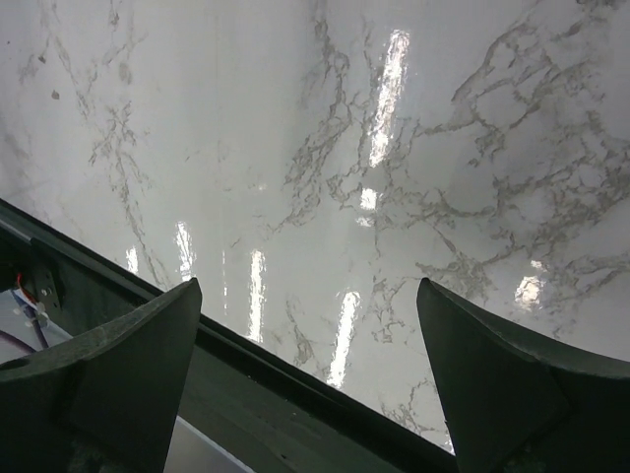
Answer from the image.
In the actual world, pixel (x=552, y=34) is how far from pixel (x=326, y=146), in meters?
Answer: about 0.098 m
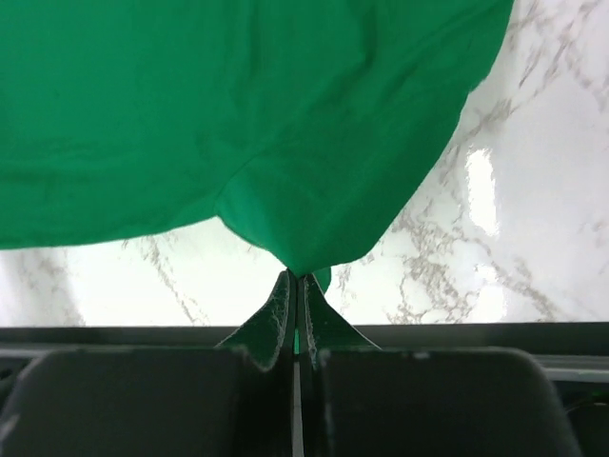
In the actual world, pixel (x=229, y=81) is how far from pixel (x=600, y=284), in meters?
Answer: about 0.322 m
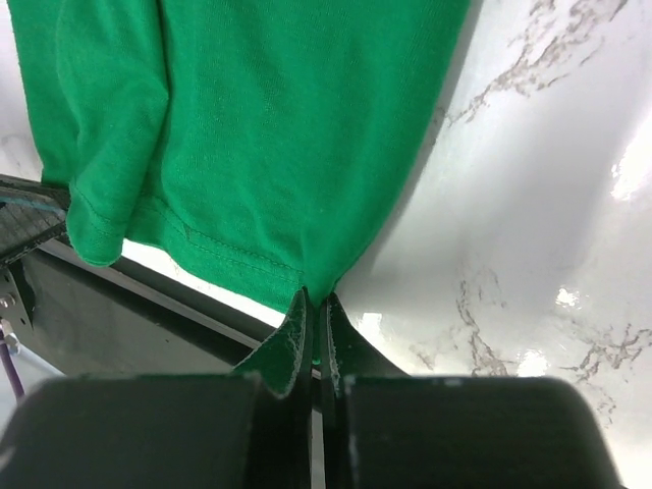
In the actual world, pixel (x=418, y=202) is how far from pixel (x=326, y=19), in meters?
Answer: about 0.056 m
